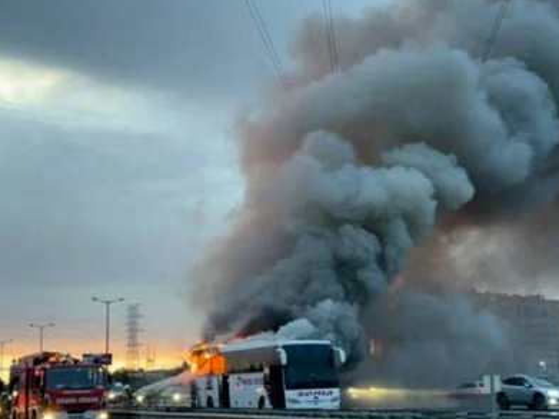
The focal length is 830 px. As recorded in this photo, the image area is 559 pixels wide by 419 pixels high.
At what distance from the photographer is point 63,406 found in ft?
79.8

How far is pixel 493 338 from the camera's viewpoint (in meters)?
55.8

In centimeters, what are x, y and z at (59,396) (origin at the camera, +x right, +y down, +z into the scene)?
(-640, 548, 2439)

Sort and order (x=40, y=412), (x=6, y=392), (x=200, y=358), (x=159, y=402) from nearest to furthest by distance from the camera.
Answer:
(x=40, y=412)
(x=6, y=392)
(x=200, y=358)
(x=159, y=402)

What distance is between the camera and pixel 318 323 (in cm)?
4265

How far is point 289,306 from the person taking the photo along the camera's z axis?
45194mm

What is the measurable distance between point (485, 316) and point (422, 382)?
360 inches

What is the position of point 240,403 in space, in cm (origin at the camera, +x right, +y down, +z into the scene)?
(-155, 791, 3359)

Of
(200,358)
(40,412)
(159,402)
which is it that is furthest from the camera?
(159,402)

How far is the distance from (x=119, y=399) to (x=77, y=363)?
1840cm

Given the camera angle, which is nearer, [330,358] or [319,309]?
[330,358]

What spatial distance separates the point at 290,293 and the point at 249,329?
360cm

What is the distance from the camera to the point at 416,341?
53833 millimetres

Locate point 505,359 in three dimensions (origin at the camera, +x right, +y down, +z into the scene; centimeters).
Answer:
(1618, 1079, 5835)

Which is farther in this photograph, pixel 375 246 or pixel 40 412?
pixel 375 246

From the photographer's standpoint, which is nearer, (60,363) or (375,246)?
(60,363)

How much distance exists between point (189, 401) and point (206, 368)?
796cm

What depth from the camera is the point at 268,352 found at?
31.3m

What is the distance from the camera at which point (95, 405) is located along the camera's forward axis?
24668 millimetres

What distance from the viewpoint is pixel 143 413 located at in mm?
28093

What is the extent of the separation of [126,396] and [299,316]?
9.85 m

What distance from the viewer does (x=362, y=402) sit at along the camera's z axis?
40496 millimetres

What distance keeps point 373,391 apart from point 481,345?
606 inches
